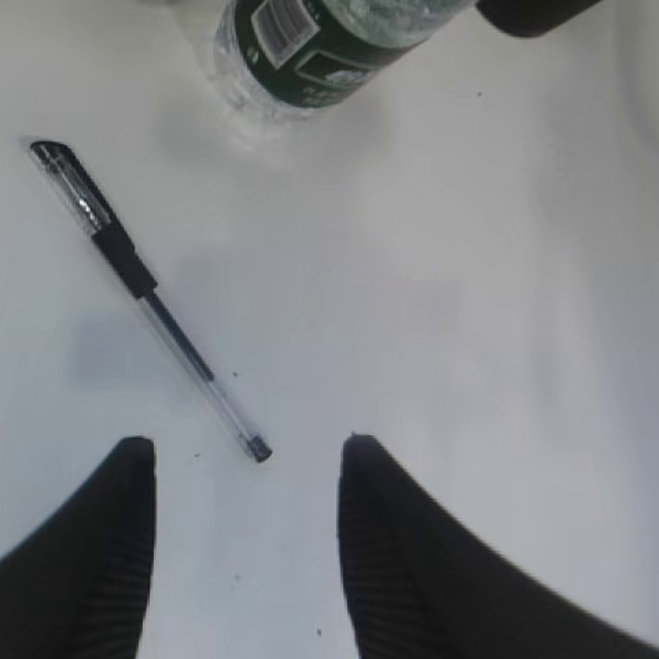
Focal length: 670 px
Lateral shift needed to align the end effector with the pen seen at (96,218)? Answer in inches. 2.2 in to the left
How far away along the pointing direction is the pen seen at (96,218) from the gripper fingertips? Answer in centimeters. 14.9 cm
